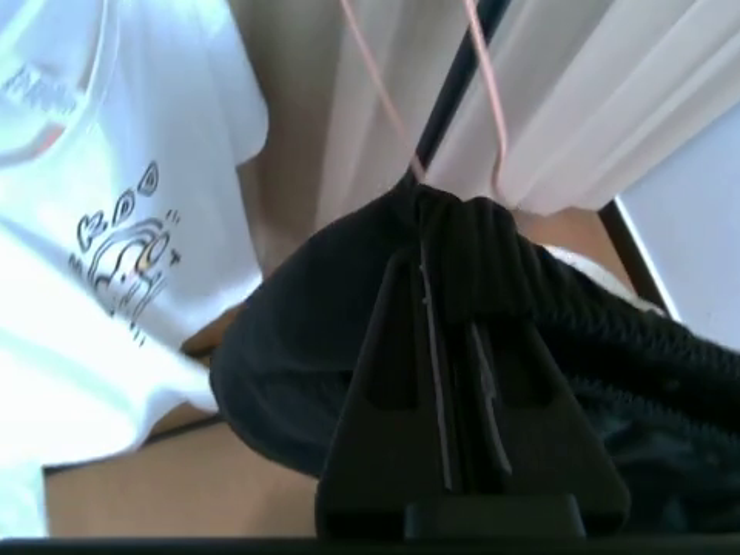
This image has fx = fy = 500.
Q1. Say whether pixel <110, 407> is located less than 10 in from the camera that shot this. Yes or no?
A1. no

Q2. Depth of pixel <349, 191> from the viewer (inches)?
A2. 42.4

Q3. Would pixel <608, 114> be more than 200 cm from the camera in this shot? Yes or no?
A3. no

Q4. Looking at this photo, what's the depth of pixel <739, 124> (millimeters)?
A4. 1110

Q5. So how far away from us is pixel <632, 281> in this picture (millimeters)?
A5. 1536

